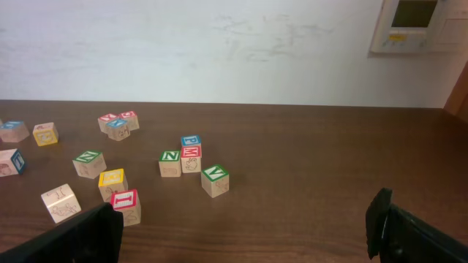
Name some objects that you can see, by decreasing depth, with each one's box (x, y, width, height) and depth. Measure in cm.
1. white wall control panel: [371, 0, 97, 53], 54.3 cm
2. wooden letter block: [119, 111, 21, 20], 48.3 cm
3. wooden letter block: [98, 113, 20, 20], 46.7 cm
4. wooden letter block: [107, 119, 23, 22], 45.2 cm
5. wooden letter block: [0, 121, 29, 21], 43.6 cm
6. wooden letter block: [33, 123, 25, 23], 43.4 cm
7. wooden letter block: [181, 135, 20, 12], 40.8 cm
8. wooden letter block: [181, 146, 21, 27], 37.0 cm
9. wooden letter block: [159, 150, 22, 27], 36.1 cm
10. wooden letter block: [73, 150, 34, 29], 35.4 cm
11. wooden letter block: [201, 164, 28, 34], 32.3 cm
12. wooden letter block: [98, 169, 30, 33], 31.2 cm
13. wooden letter block: [41, 184, 40, 40], 28.5 cm

